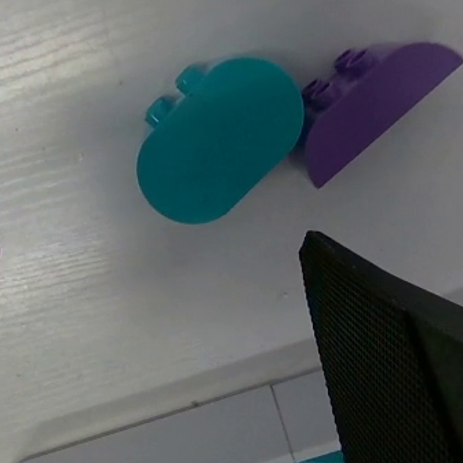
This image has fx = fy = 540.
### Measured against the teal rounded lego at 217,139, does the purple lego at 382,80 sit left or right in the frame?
right

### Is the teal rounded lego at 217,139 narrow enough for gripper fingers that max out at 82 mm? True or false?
true

